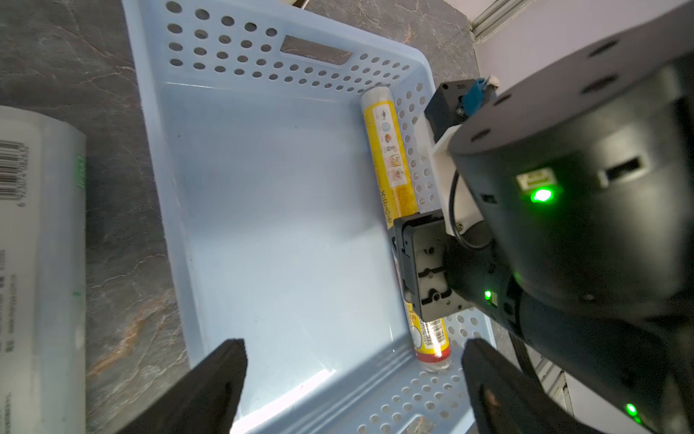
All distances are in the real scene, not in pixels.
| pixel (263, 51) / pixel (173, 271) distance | 16.6 centimeters. |
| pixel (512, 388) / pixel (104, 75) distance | 28.4 centimeters. |
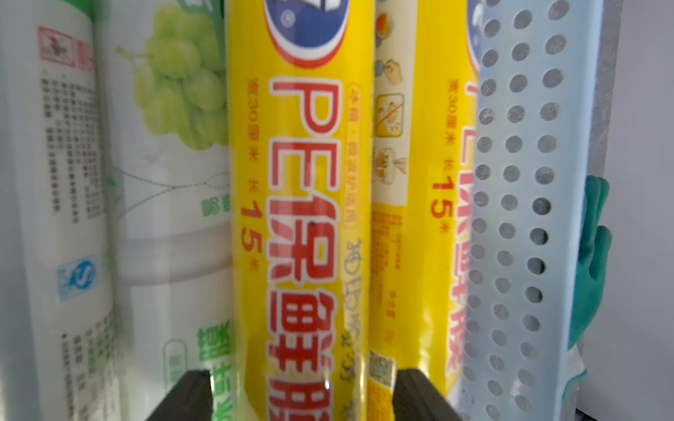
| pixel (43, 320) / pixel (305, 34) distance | 9.5 centimeters. |
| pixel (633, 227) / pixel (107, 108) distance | 59.6 centimeters. |
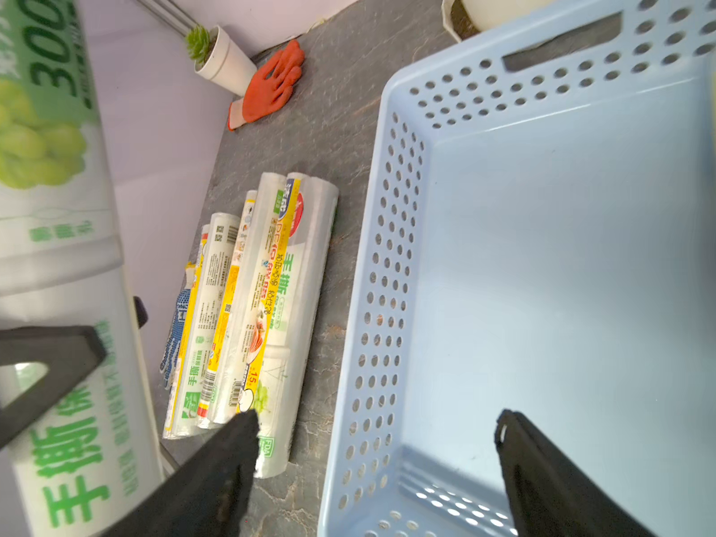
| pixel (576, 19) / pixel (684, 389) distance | 20.8 centimeters. |
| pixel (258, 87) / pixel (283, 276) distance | 41.4 centimeters. |
